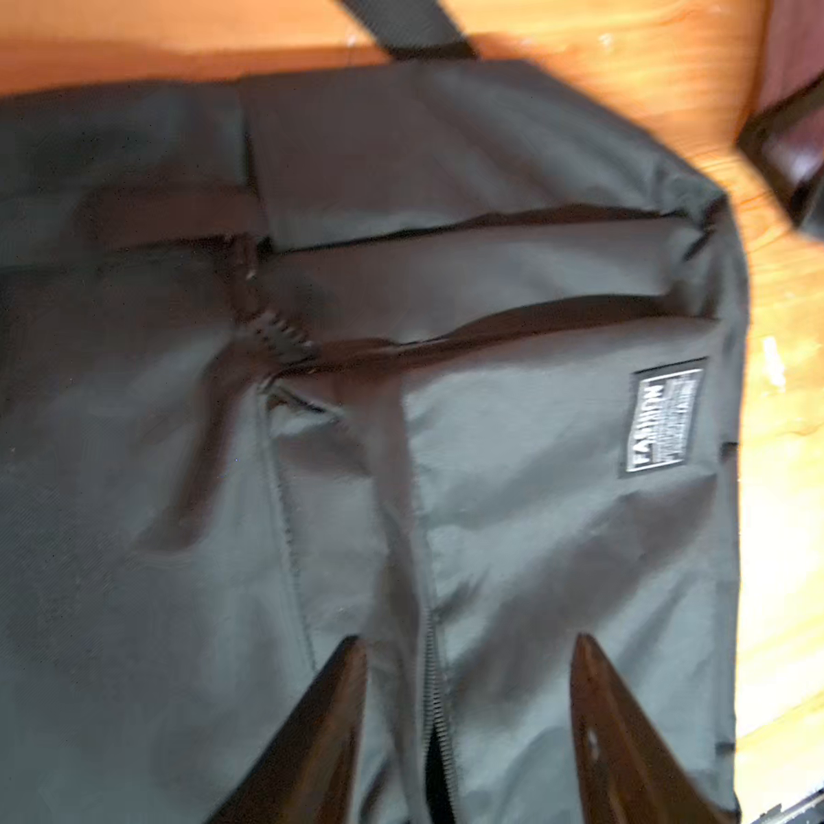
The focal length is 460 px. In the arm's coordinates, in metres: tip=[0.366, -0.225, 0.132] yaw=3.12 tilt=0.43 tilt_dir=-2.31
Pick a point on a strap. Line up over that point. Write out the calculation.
Strap: at (429, 38)
Going straight down, the gripper lands at: (397, 527)
Gap right in the picture ~ 0.021 m
Gap up in the picture ~ 0.166 m
Picture right, in the arm's axes = (cos(yaw), sin(yaw)) = (cos(3.12), sin(3.12)) = (-1.000, 0.022)
Picture up, in the arm's axes = (-sin(yaw), cos(yaw)) = (-0.022, -1.000)
Move = gap right * picture right + gap up * picture up = 0.021 * (-1.000, 0.022) + 0.166 * (-0.022, -1.000) = (-0.025, -0.166) m
New position = tip + move = (0.366, -0.225) + (-0.025, -0.166) = (0.341, -0.391) m
Length of the move = sqrt((-0.025)**2 + (-0.166)**2) = 0.168 m
Already lined up (within 0.02 m)? 0.168 >= 0.02, so no
